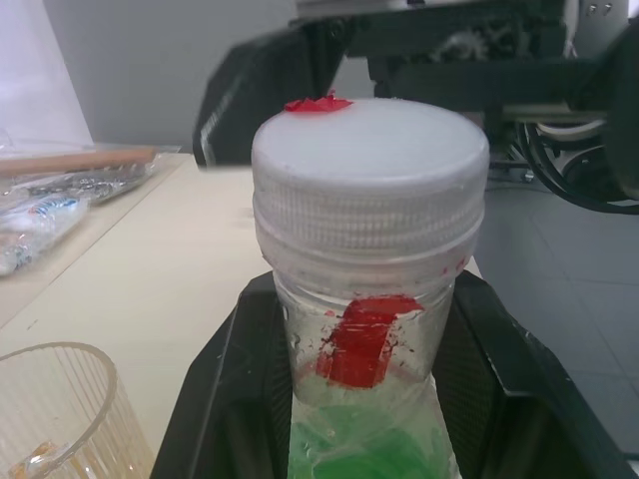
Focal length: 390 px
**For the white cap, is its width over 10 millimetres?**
Yes.

